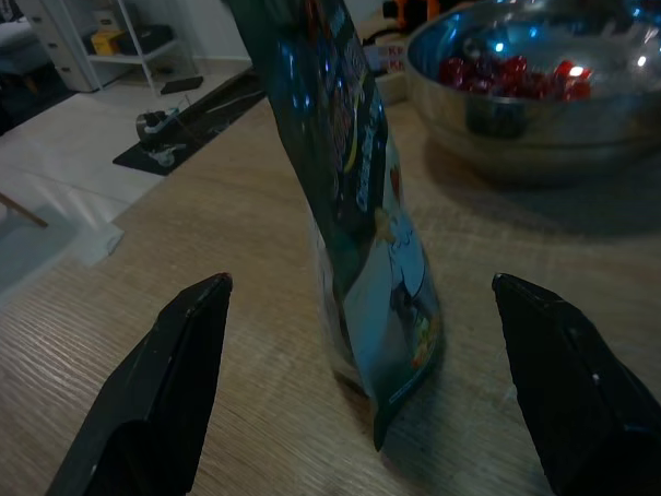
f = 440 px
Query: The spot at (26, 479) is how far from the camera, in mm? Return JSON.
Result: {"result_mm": 186}
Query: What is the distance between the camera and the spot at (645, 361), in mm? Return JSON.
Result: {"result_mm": 166}
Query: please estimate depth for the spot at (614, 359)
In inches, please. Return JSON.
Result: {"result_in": 2.9}
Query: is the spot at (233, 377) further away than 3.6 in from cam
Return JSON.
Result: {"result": true}
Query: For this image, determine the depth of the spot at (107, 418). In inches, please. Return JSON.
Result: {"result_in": 2.5}
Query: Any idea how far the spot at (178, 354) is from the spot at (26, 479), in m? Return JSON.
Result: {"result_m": 0.172}
